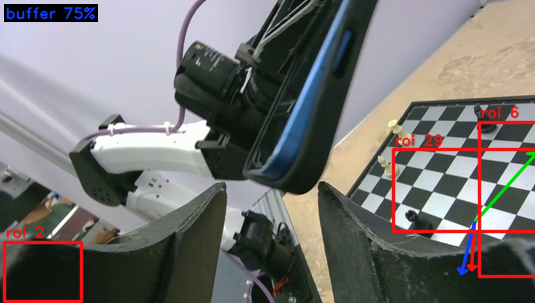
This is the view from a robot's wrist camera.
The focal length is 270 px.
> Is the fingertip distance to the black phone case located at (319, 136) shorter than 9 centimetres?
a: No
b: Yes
b
